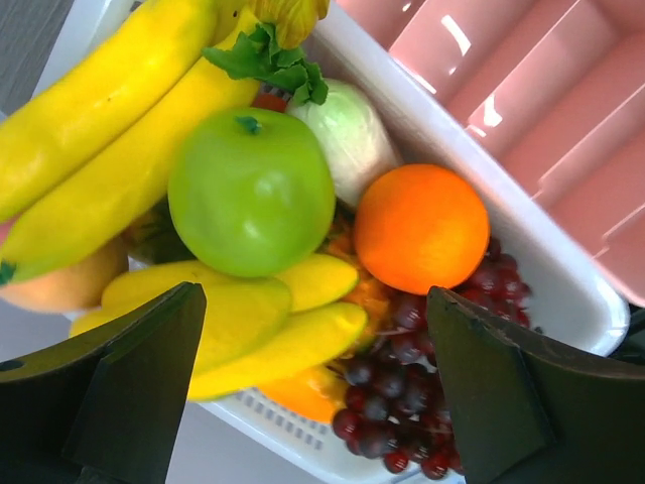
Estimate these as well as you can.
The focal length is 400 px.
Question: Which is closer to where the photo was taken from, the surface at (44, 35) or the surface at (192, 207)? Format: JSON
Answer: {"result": "surface at (192, 207)"}

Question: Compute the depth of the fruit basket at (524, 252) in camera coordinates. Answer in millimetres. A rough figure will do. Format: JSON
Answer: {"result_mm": 248}

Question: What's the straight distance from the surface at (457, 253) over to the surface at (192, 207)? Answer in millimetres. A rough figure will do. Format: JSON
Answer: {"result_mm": 134}

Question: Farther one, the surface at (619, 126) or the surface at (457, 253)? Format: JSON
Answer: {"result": "surface at (619, 126)"}

